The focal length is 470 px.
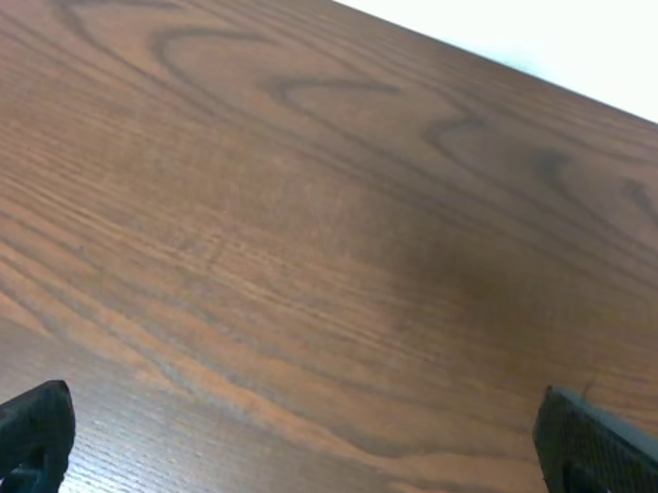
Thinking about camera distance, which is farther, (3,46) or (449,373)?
(3,46)

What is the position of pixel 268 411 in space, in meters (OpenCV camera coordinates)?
(-0.041, 0.110, 0.309)

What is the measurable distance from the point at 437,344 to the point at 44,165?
0.320 meters

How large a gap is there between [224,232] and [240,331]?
74 millimetres

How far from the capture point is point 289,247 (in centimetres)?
34.5

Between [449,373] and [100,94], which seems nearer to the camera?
[449,373]

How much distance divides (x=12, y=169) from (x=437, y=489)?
1.240ft

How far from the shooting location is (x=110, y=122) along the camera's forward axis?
1.178ft

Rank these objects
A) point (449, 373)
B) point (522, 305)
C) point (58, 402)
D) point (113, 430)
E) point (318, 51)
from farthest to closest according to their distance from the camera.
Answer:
point (318, 51) → point (522, 305) → point (449, 373) → point (113, 430) → point (58, 402)

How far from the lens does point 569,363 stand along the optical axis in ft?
1.123

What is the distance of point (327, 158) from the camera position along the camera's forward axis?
37.0 centimetres

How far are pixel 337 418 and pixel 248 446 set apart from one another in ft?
0.201

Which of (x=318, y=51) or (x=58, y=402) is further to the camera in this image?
(x=318, y=51)

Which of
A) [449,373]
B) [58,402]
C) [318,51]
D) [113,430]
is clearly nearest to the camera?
[58,402]

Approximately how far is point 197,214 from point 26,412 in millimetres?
276

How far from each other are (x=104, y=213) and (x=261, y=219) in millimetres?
115

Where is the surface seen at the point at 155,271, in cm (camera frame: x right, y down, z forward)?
(-12.4, 1.8, 32.9)

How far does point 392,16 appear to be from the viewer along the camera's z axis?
41.0 centimetres

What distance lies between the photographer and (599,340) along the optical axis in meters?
0.350

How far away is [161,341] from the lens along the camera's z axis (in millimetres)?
315

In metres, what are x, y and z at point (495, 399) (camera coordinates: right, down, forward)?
(0.114, 0.106, 0.329)

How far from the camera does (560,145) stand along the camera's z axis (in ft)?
1.303

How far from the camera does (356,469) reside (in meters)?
0.305
